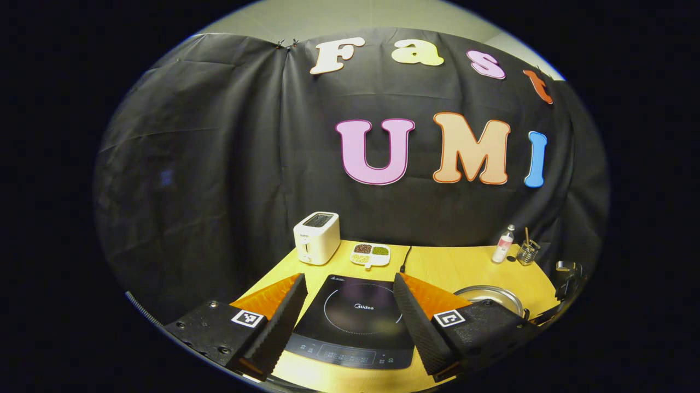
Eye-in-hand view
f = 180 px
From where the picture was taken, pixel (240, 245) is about 24.4 inches away.
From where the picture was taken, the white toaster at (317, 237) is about 22.0 inches away.
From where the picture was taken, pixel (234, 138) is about 21.5 inches away.
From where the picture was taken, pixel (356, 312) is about 13.1 inches away.
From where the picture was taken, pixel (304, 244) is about 22.2 inches away.
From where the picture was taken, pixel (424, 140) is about 22.8 inches away.
